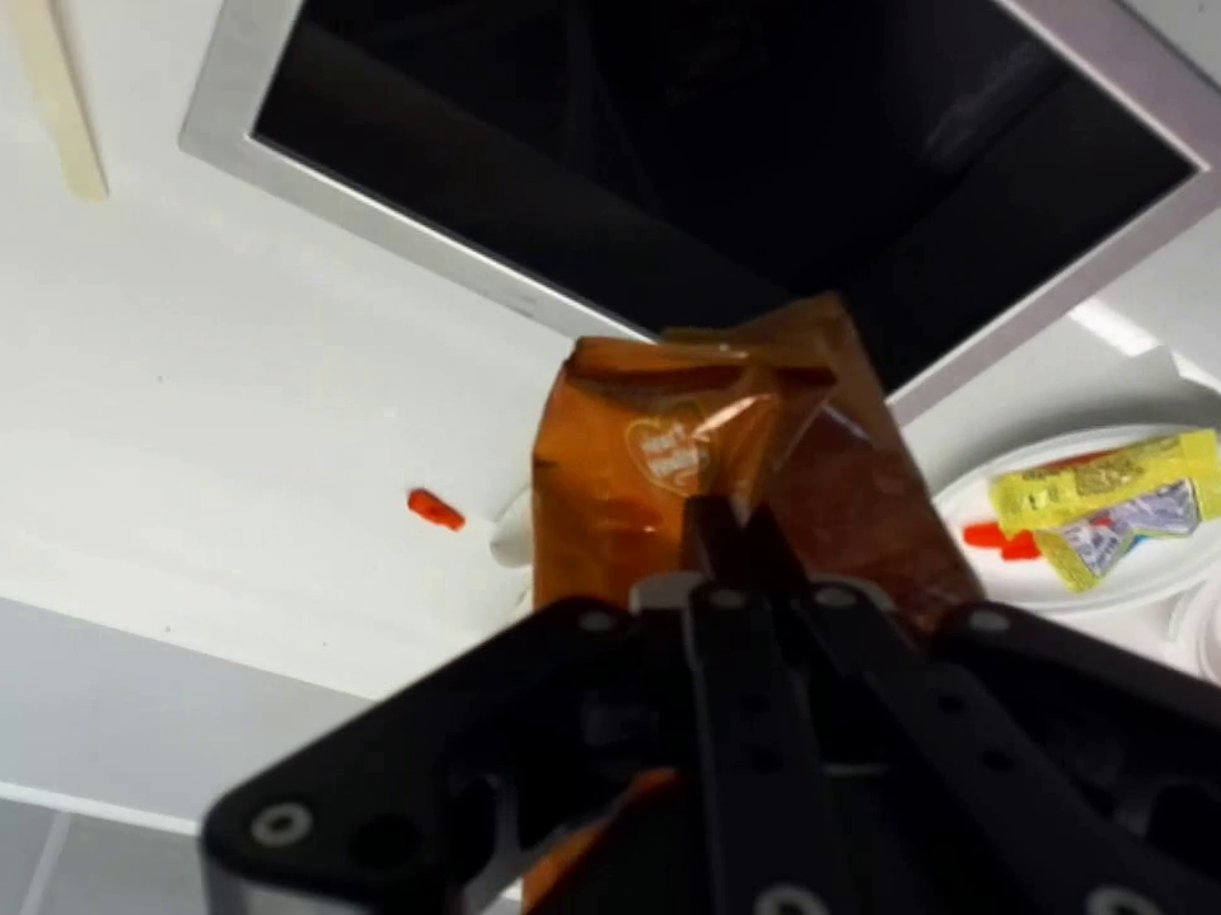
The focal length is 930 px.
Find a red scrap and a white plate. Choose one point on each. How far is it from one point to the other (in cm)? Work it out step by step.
Red scrap: pixel (435, 508), depth ≈ 43.7 cm
White plate: pixel (1183, 562), depth ≈ 42.3 cm
Offset across the image ≈ 34.1 cm
Depth offset = 43.7 − 42.3 = 1.4 cm
Straight-line distance = √(offset across the image² + depth offset²) = √(34.1² + 1.4²) = 34.1 cm
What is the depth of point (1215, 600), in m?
0.452
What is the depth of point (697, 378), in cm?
16.9
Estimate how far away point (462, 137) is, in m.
0.300
